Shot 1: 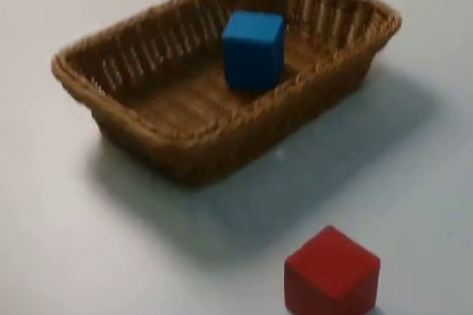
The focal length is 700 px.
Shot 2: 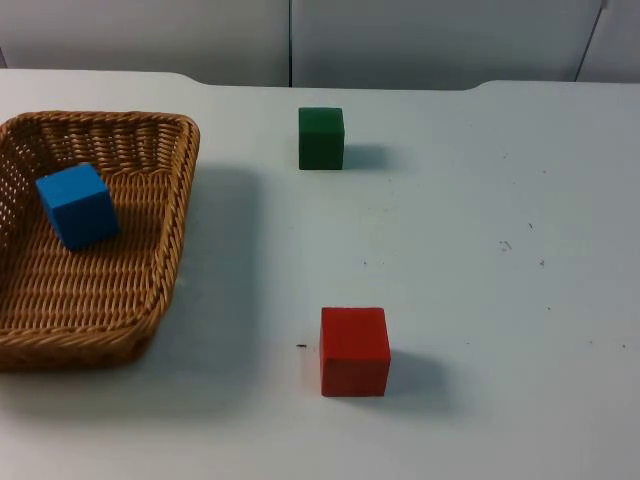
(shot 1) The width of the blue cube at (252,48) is 5.8 cm.
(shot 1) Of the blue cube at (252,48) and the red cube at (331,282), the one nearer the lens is the red cube.
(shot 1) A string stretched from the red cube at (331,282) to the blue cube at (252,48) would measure 28.6 cm.
